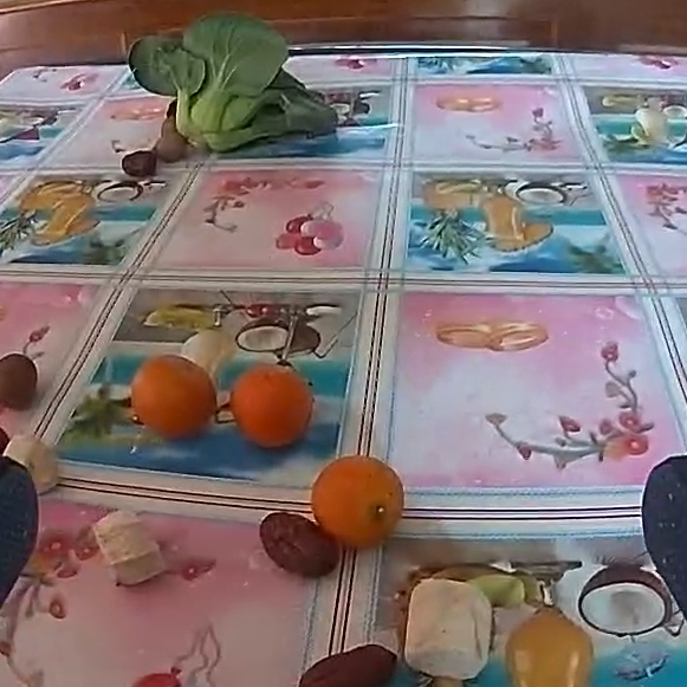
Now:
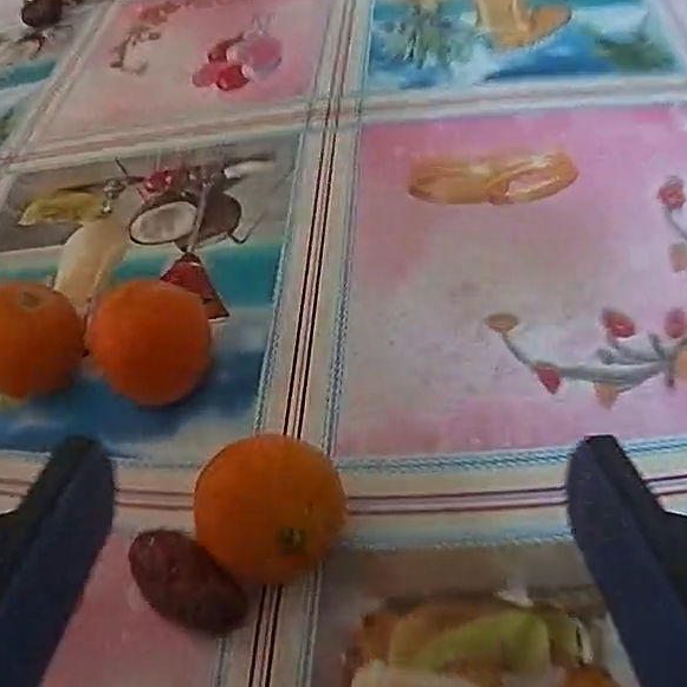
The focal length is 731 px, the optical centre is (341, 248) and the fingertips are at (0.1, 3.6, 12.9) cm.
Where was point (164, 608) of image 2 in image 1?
[281, 562]
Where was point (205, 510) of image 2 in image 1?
[320, 497]
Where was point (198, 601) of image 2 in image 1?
[306, 557]
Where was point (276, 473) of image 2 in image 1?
[369, 475]
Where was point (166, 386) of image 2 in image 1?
[283, 435]
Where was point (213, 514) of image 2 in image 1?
[326, 499]
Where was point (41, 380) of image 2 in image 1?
[186, 425]
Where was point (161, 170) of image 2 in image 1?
[258, 303]
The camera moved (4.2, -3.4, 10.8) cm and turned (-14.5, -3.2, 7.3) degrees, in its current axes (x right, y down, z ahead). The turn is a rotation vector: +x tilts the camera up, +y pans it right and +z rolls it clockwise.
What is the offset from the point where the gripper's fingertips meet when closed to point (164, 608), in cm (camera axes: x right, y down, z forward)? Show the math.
In image 1: (281, 562)
Lens distortion: large, but it mostly cancels out here
With the camera's turn undone = (281, 562) rotated by (14.5, 3.2, -7.3) degrees = (351, 363)
Disparity in y = 363 - 608 = -245 px
Pixels from centre = 363 - 248 = 115 px
Depth = (focal length · move down - pixels from centre · move ahead) / disparity = (731 · (-3.4) - 115 · 10.8) / (-245) = (-2485.4 - 1242) / (-245) = -3727.4 / (-245) = 15.2 cm
Right of the camera ≈ -4.1 cm
Down from the camera ≈ 8.4 cm
From the fingertips = (right, down, depth) - fingertips = (-4.1, 8.4, 15.2) - (0.1, 3.6, 12.9) = (-4.2, 4.8, 2.3) cm
If I closed now, would that point be between the fingertips? no
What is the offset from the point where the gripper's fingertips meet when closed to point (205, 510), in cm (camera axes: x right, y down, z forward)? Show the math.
In image 1: (320, 497)
Lens distortion: large, but it mostly cancels out here
With the camera's turn undone = (320, 497) rotated by (14.5, 3.2, -7.3) degrees = (380, 302)
Disparity in y = 302 - 510 = -208 px
Pixels from centre = 302 - 248 = 54 px
Depth = (focal length · move down - pixels from centre · move ahead) / disparity = (731 · (-3.4) - 54 · 10.8) / (-208) = (-2485.4 - 583.2) / (-208) = -3068.6 / (-208) = 14.8 cm
Right of the camera ≈ -2.9 cm
Down from the camera ≈ 5.6 cm
From the fingertips = (right, down, depth) - fingertips = (-2.9, 5.6, 14.8) - (0.1, 3.6, 12.9) = (-3.0, 2.0, 1.9) cm
If I closed now, would that point be between the fingertips? no
